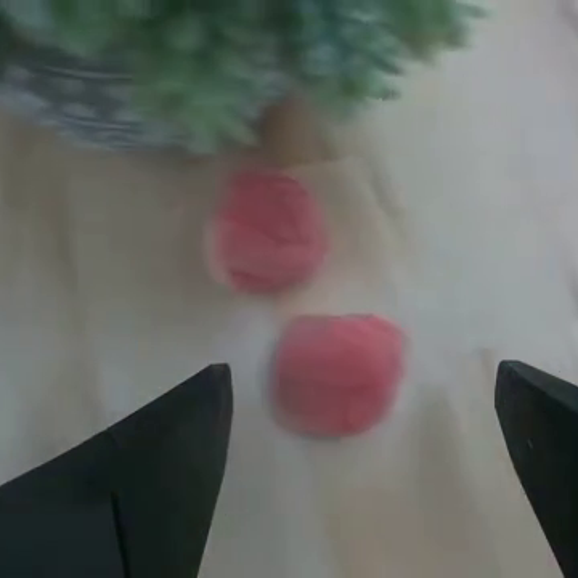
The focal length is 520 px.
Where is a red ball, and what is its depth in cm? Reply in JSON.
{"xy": [337, 371], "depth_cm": 12.5}
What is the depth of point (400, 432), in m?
0.128
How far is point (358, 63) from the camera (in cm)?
8.2
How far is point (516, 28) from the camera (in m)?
0.172
